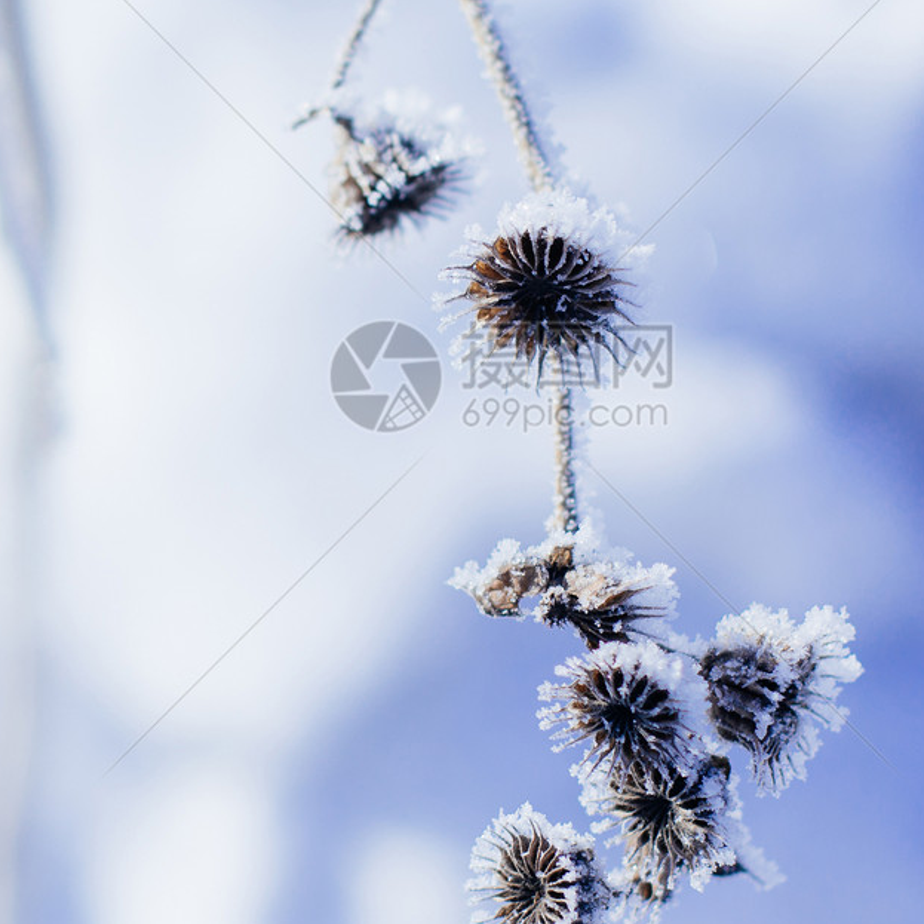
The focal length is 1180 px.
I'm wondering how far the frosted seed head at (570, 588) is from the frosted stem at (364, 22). Around 2.8 in.
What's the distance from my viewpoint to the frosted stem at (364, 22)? Around 5.6 in.
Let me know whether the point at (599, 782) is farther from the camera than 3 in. Yep.
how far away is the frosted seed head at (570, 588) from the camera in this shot Around 4.9 in.
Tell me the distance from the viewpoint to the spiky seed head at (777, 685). Around 5.0 in.
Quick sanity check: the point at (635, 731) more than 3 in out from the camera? Yep.
